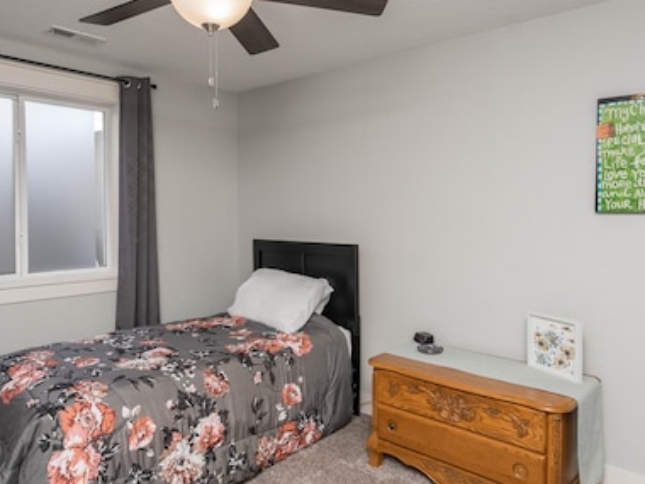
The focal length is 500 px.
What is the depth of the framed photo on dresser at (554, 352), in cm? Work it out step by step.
Endpoints: (528, 314), (581, 382)
Actual span ~ 41.3 cm
Span in pixels = sqrt((581 - 528)**2 + (382 - 314)**2) = 86 px
Distance from the camera = focal length * actual span / span in pixels = 500 * 41.3 / 86 = 240.1 cm
